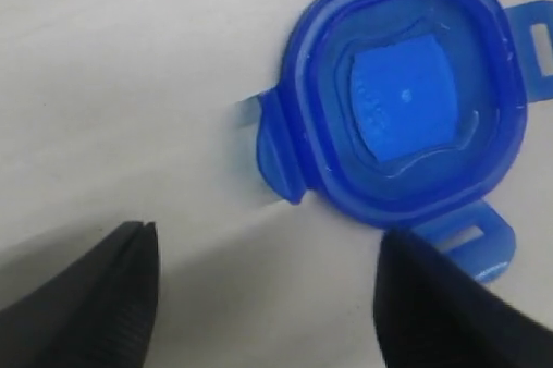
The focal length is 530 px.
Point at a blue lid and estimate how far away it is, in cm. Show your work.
Position in the image: (393, 115)
Edges: (296, 27), (523, 128)
Span in pixels = sqrt((523 - 296)**2 + (128 - 27)**2) = 248 px
Physical span ~ 7.9 cm
Distance from the camera = focal length * physical span / span in pixels = 530 * 7.9 / 248 = 16.9 cm
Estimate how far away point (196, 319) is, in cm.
15.6
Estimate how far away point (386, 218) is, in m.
0.159
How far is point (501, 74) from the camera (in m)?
0.170
